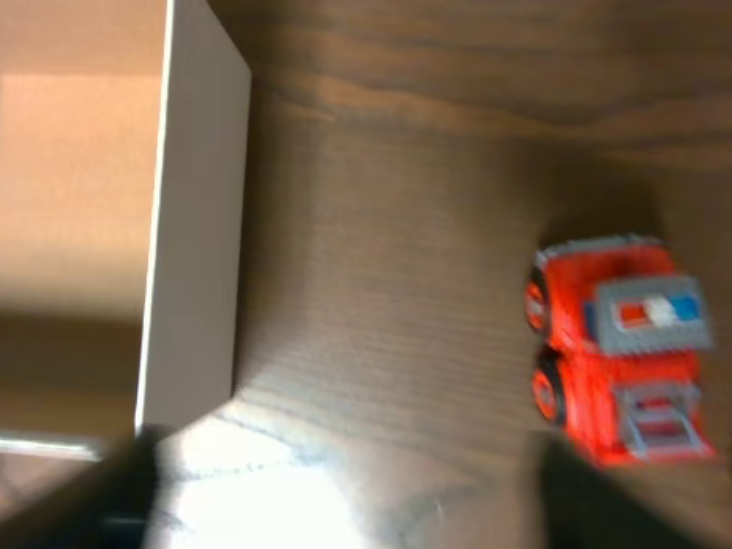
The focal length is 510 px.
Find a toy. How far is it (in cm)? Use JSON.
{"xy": [616, 309], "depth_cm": 19.5}
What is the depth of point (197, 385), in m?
0.231
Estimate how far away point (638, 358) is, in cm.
19.8
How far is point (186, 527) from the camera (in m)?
0.282
